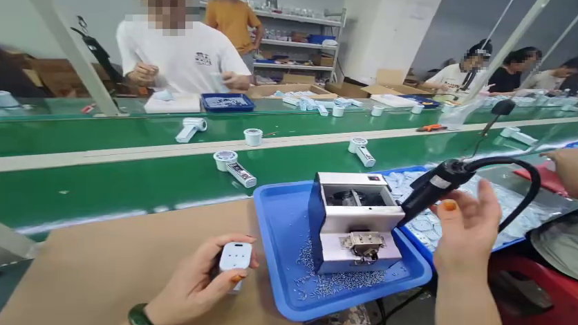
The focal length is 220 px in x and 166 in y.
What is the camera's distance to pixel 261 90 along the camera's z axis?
5.466 feet

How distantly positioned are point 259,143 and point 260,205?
1.214 feet

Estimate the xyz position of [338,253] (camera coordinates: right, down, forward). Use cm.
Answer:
(7.2, 17.8, 30.4)

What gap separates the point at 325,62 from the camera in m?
3.723

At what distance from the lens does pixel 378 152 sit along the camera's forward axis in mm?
4388

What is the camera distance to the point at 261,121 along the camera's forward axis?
3.676ft

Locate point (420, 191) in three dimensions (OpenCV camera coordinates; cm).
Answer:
(18.2, 5.3, 28.1)

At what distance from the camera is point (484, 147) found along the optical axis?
111.2cm

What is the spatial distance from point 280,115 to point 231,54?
582mm

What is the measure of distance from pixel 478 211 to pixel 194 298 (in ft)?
1.149

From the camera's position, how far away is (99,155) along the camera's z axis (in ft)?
2.244

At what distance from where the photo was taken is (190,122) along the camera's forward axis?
2.740ft

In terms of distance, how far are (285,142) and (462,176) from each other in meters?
0.615

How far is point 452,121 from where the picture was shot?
1043 millimetres

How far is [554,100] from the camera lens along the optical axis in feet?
6.660

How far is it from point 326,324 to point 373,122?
1.203 metres

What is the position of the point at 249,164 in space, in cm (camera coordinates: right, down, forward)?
(-13.2, 1.0, 78.2)

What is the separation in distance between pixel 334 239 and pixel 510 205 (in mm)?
504
